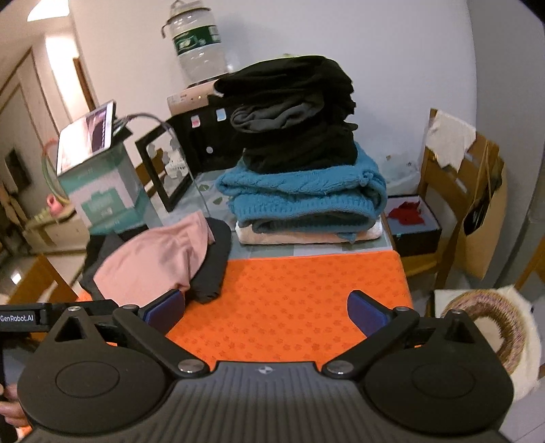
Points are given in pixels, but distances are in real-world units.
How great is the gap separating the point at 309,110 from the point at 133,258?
440 millimetres

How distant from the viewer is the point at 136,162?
1.224 m

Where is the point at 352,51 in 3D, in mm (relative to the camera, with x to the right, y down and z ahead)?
(345, -715, 788)

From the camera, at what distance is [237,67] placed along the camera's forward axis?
36.08 inches

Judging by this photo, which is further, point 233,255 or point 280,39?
point 280,39

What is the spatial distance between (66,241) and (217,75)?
3300mm

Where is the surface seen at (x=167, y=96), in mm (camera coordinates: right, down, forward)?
(-466, -635, 1018)

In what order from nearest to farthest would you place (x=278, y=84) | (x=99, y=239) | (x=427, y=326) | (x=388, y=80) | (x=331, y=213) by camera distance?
(x=427, y=326)
(x=278, y=84)
(x=331, y=213)
(x=99, y=239)
(x=388, y=80)

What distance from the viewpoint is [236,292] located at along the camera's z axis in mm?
483

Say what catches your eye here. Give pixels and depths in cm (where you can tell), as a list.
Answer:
- orange mat (300, 293): 44.7 cm
- water bottle (196, 44)
- teal-and-white box (102, 198): 51.6 cm
- folded pink garment (157, 259): 45.0 cm
- teal knit sweater (303, 194): 46.9 cm
- wooden chair (453, 191): 77.8 cm

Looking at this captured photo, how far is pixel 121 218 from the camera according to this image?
21.99 inches

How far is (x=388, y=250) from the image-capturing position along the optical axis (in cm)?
46.8

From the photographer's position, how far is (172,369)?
5.4cm

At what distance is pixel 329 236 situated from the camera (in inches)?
19.81

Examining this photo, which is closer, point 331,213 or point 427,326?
point 427,326

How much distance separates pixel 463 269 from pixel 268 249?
691 mm

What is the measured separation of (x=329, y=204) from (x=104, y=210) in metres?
0.516

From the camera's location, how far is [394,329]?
0.228 ft
